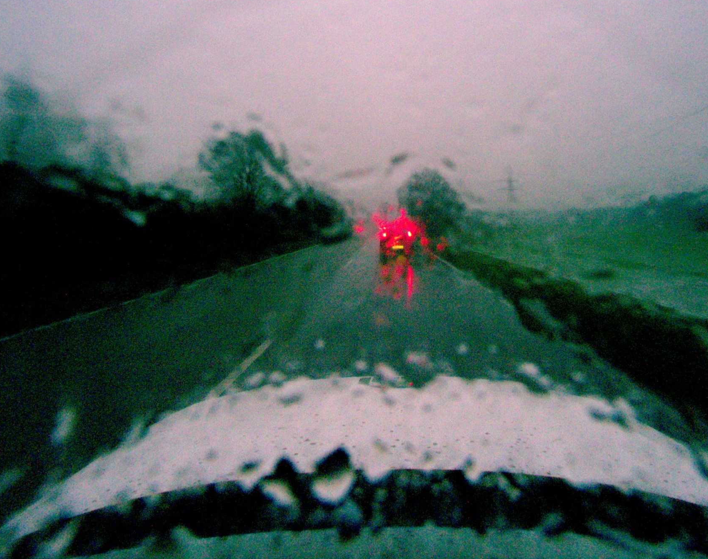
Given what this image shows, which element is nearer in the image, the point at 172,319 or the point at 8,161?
the point at 172,319

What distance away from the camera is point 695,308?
18.7 meters

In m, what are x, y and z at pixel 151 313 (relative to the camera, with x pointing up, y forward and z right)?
(-0.55, 7.67, -3.53)

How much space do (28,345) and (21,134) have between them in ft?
44.6

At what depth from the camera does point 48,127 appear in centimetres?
1431

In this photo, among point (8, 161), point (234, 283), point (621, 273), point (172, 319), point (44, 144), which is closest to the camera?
point (172, 319)

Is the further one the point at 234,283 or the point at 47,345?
the point at 234,283

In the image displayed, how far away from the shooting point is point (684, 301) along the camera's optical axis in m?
20.6

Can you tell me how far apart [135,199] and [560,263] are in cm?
3755

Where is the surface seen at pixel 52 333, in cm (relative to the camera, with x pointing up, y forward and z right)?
(-73, 658, -441)

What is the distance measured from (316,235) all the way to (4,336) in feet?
112

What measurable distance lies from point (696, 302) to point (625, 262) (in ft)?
64.7

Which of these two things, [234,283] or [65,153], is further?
[65,153]

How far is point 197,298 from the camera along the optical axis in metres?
9.12

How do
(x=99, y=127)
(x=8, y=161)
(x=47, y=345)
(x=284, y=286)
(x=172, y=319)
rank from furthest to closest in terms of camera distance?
(x=99, y=127), (x=8, y=161), (x=284, y=286), (x=172, y=319), (x=47, y=345)

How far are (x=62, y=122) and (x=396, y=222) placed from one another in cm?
1301

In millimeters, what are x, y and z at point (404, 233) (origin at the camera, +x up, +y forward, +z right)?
(2070, 18102, 2301)

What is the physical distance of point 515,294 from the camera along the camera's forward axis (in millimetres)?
8303

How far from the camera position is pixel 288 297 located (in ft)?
29.4

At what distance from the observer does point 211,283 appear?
11.6 metres

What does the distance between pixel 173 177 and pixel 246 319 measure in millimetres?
27988

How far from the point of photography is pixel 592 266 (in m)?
35.8

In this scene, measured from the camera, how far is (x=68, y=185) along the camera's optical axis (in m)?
15.4
